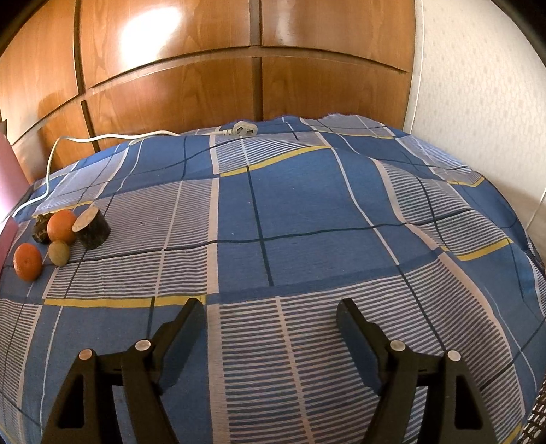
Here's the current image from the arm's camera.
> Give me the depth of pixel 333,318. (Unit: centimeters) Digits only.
11.0
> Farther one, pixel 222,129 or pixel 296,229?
pixel 222,129
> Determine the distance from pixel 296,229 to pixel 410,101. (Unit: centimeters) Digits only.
53.3
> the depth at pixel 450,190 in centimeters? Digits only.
23.3
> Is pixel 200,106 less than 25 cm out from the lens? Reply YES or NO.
NO.
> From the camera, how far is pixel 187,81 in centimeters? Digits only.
33.5
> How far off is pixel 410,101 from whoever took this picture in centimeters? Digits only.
42.0
